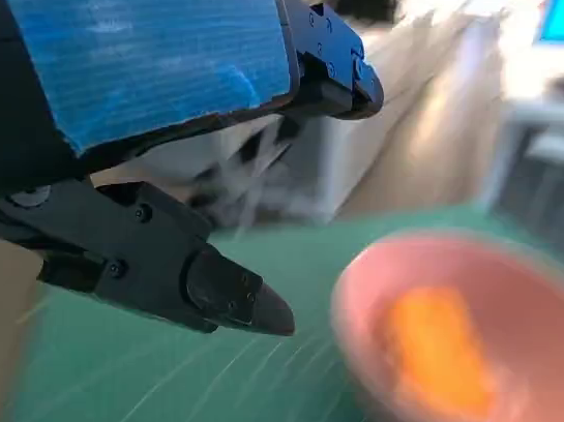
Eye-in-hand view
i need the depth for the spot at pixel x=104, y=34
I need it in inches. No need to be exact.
2in
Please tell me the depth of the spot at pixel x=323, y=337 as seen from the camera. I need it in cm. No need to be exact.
39cm
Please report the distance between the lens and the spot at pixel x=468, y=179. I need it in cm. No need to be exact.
155cm
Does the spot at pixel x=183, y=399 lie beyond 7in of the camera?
yes
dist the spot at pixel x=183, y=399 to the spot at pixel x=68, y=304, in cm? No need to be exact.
17cm
